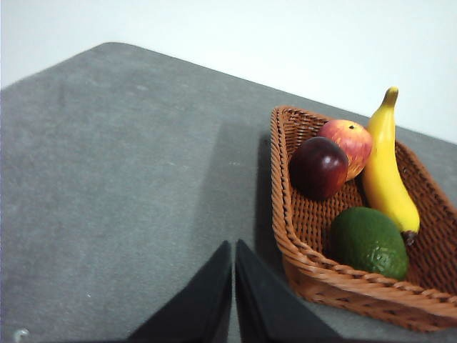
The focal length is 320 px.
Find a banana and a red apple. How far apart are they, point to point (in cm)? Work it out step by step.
Banana: at (386, 192), depth ≈ 35.5 cm
Red apple: at (348, 133), depth ≈ 38.1 cm
Gap across the image ≈ 7.5 cm
Depth gap = 38.1 − 35.5 = 2.6 cm
Total distance = √(gap across the image² + depth gap²) = √(7.5² + 2.6²) = 7.9 cm
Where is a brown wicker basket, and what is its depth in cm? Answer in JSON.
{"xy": [421, 303], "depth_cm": 21.1}
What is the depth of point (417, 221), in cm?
32.1
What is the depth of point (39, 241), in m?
0.235
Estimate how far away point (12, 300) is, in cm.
19.7
